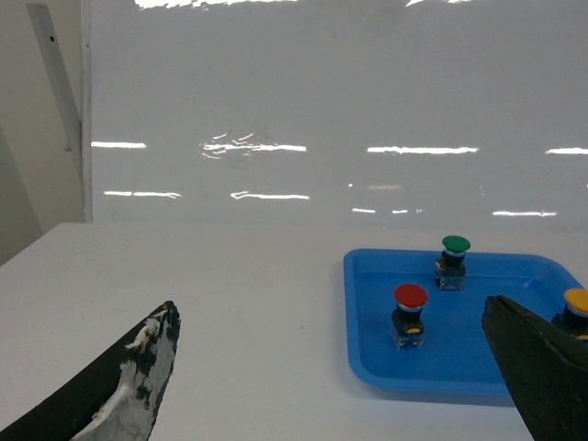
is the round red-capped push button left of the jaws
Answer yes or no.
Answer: no
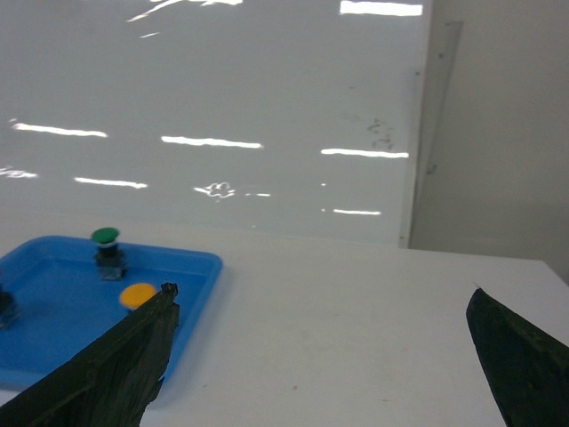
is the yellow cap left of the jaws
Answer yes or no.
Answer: yes
